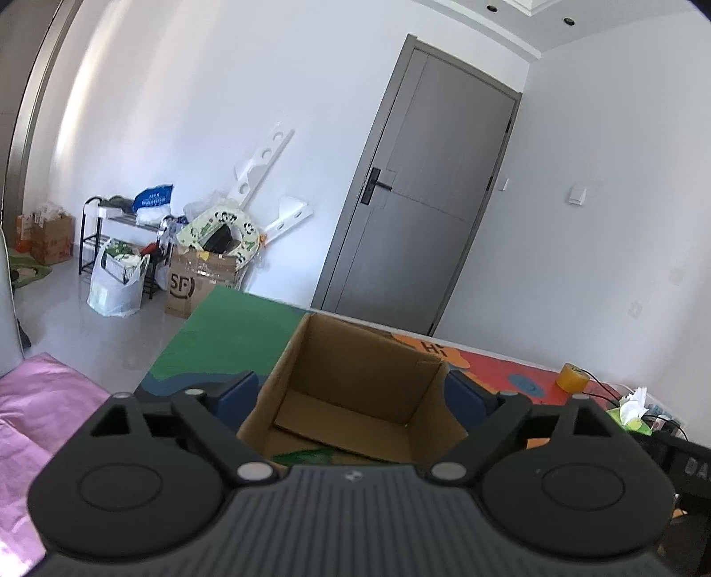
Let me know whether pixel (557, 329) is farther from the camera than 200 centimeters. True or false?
False
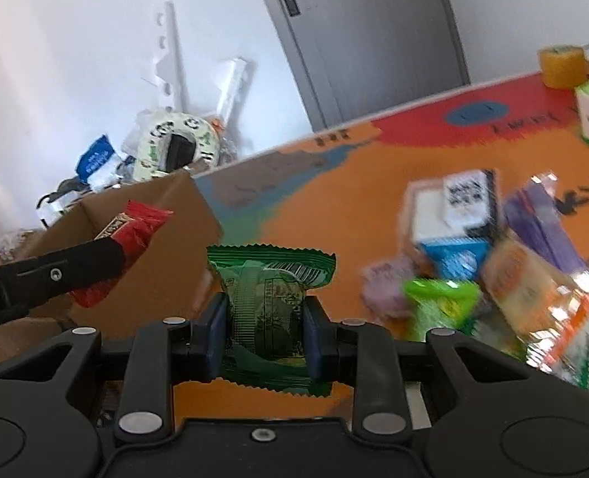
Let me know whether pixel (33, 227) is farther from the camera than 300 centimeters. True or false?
False
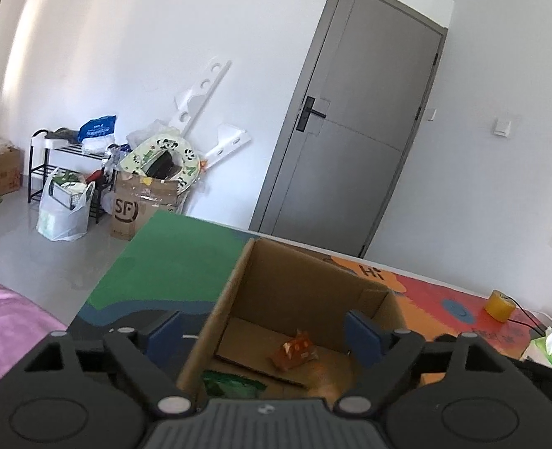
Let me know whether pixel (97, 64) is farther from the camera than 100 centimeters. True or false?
True
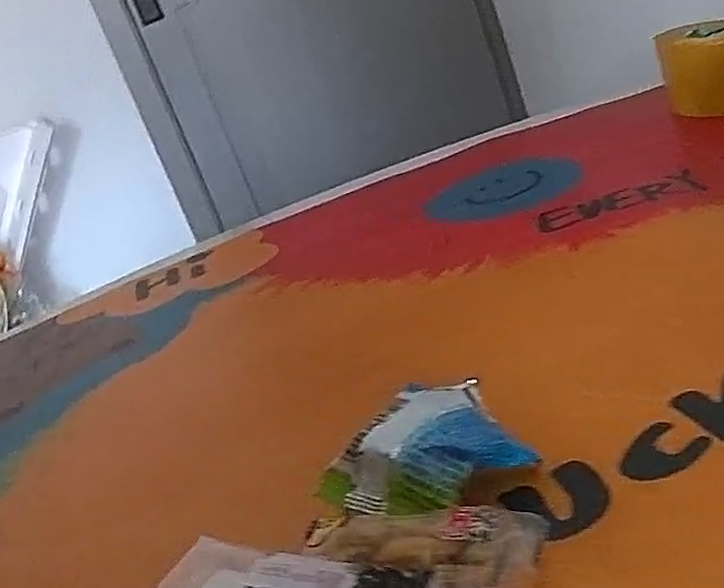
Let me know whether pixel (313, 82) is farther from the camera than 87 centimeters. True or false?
True
